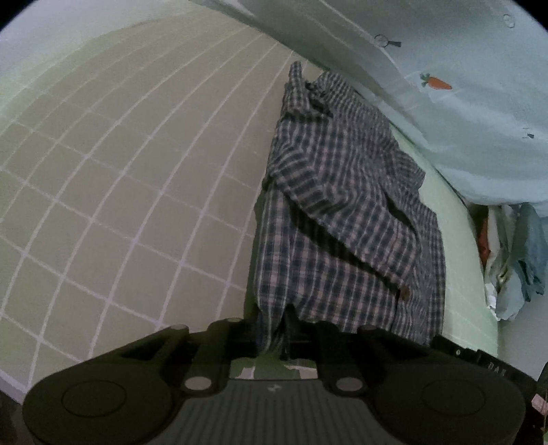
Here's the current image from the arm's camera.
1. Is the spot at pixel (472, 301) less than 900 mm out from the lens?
Yes.
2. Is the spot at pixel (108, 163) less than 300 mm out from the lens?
Yes.
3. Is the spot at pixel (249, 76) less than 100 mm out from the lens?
No.
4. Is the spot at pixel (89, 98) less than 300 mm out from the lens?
Yes.
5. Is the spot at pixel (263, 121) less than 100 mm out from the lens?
No.
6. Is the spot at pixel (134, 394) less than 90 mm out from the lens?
Yes.
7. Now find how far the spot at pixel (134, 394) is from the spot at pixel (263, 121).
Approximately 275 mm.
